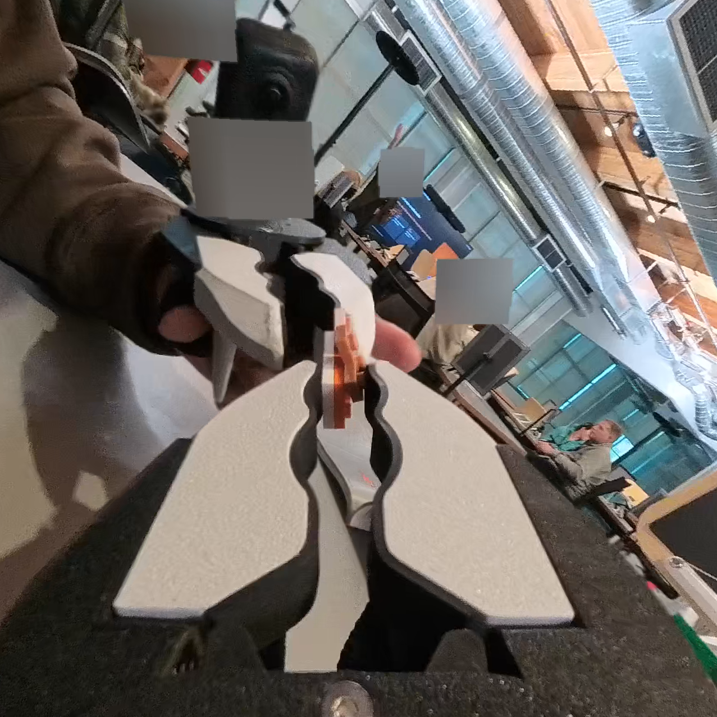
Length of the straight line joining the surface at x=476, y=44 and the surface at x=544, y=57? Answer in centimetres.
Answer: Straight line: 73.9 cm.
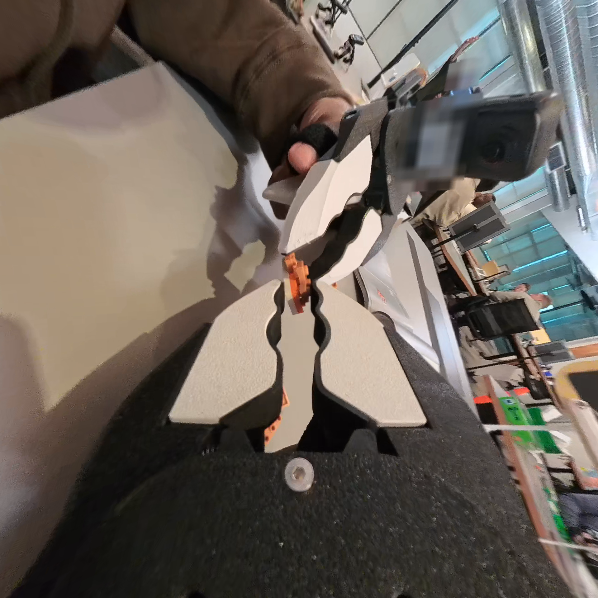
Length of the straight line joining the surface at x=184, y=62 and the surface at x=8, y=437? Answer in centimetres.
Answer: Straight line: 30.3 cm.
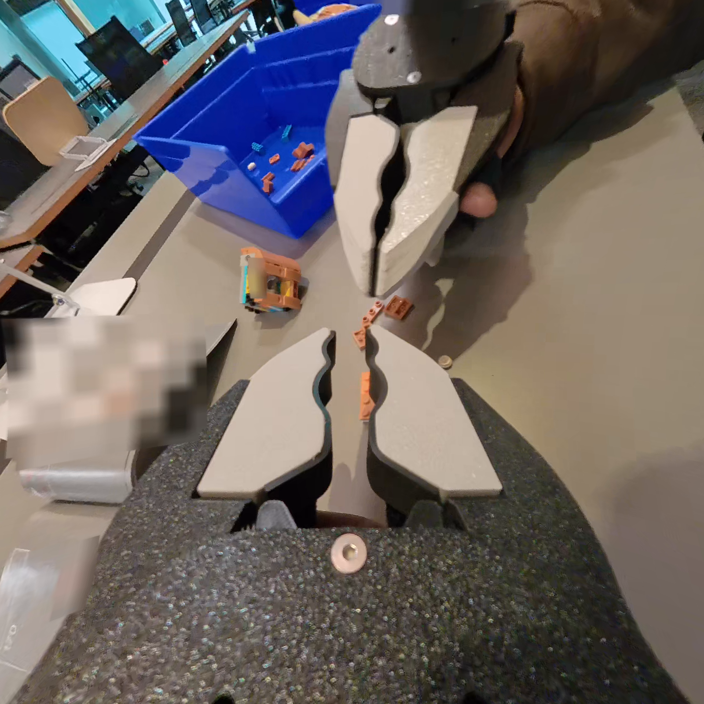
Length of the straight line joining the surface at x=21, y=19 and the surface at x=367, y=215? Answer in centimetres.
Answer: Straight line: 752.2 cm.
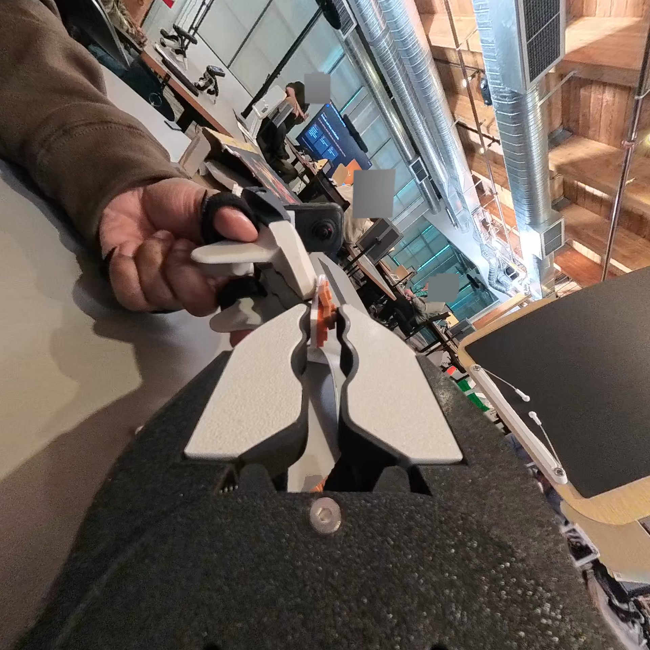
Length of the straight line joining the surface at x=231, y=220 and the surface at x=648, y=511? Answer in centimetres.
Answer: Straight line: 61.9 cm.
